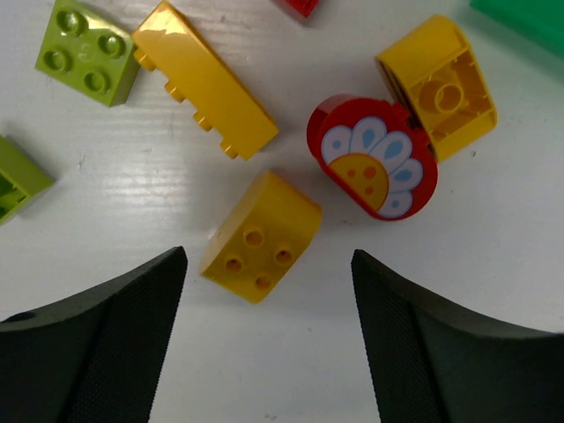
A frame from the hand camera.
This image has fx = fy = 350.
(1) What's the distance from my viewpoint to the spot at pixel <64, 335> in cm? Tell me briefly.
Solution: 6.8 cm.
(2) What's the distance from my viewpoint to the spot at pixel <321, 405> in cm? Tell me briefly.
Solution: 25.1 cm.
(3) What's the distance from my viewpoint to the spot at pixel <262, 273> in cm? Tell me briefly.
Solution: 15.7 cm.
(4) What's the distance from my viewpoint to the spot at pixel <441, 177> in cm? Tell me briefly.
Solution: 18.7 cm.
